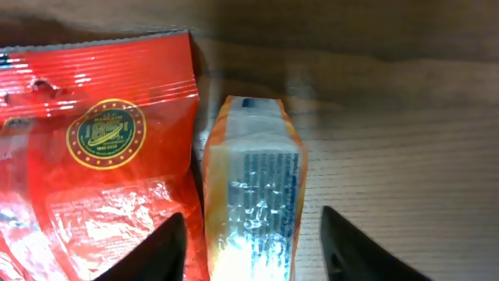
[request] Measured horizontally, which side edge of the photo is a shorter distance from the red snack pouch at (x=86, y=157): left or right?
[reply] left
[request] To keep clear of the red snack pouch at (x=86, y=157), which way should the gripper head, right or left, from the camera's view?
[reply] right
